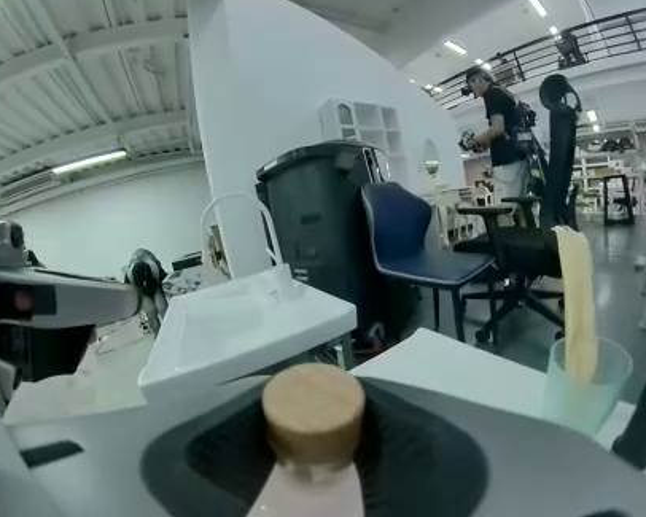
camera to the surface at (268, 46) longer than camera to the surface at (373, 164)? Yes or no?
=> Yes.
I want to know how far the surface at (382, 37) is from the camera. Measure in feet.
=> Approximately 13.9ft.
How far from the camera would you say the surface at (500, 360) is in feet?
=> Approximately 0.9ft.
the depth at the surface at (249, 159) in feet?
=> Approximately 4.2ft.
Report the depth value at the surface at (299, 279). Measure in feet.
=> Approximately 4.1ft.
